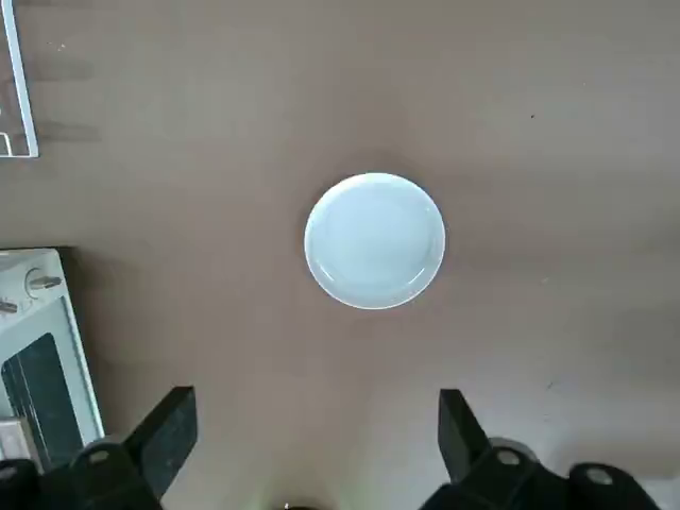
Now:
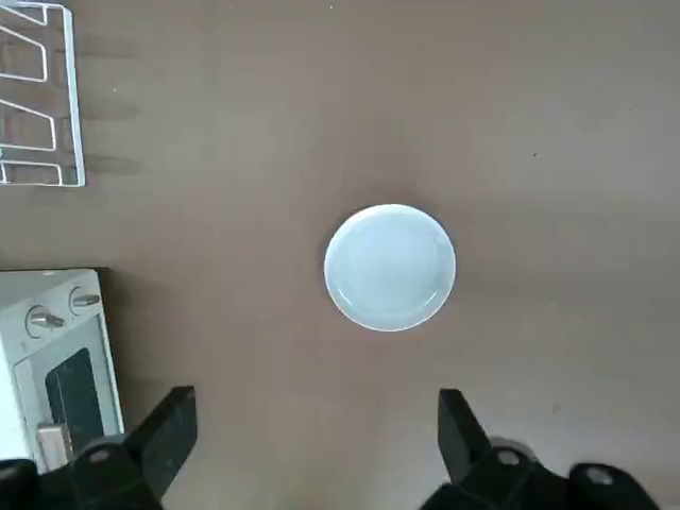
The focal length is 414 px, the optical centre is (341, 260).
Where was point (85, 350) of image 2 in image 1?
[49, 335]
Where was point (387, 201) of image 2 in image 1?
[371, 169]
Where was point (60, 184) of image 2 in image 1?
[9, 155]
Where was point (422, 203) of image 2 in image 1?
[409, 170]
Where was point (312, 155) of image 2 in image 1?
[288, 119]
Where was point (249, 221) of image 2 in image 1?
[221, 193]
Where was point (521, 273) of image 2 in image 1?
[515, 246]
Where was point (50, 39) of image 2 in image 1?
out of view
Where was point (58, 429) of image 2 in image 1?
[18, 423]
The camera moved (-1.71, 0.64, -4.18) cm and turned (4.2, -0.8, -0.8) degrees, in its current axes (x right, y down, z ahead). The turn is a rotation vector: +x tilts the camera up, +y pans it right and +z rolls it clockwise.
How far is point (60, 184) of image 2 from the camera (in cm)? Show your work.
Same point in image 1: (9, 155)
Lens distortion: small
Without the rotation = (9, 155) rotated by (-4.2, 0.8, 0.8) degrees = (25, 183)
Parallax in x = 25 - 60 = -35 px
Pixels from centre = 25 - 341 = -316 px
Depth = (focal length * move right - pixels from centre * move ahead) / parallax = (414 * (-1.71) - (-316) * (-4.18)) / (-35) = (-707.94 - 1320.88) / (-35) = -2028.82 / (-35) = 58.0 cm
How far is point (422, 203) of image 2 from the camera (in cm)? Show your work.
Same point in image 1: (409, 170)
Lens distortion: small
Without the rotation = (409, 170) rotated by (-4.2, 0.8, 0.8) degrees = (415, 202)
Parallax in x = 415 - 422 = -7 px, too small to triangulate
Depth by eye ~ 58.8 cm
